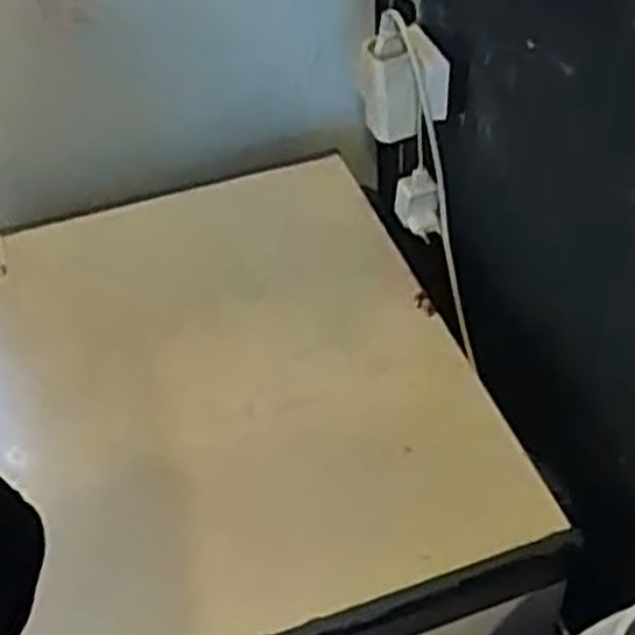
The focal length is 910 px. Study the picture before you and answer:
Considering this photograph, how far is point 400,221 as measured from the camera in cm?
96.3

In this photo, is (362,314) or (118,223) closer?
(362,314)

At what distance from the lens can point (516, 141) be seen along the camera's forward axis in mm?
782

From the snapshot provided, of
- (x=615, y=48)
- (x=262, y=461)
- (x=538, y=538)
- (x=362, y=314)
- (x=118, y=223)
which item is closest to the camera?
(x=615, y=48)

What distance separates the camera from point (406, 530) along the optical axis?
2.319ft

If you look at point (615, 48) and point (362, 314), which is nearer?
point (615, 48)

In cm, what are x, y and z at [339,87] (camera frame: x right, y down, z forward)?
(2.5, -25.0, 101.3)

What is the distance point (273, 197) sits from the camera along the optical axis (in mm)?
1006

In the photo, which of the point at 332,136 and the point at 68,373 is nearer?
the point at 68,373

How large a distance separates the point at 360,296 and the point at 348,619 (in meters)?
0.35

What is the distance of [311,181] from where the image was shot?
994 millimetres

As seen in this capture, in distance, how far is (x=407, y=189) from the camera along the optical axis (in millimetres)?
945

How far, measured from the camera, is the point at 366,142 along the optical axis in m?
1.04

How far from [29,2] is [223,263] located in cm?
30.2

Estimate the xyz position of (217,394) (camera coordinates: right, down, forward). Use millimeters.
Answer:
(-91, 70, 836)

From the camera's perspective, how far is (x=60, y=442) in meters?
0.80

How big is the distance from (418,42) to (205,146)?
0.29m

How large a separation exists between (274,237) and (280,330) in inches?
5.22

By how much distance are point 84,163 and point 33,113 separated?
0.262ft

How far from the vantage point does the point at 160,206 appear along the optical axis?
103.4 centimetres

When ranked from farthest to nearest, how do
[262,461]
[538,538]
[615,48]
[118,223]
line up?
1. [118,223]
2. [262,461]
3. [538,538]
4. [615,48]

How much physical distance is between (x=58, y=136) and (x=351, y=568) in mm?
567

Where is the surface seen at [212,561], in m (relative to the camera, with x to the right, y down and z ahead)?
(-0.082, 0.190, 0.710)
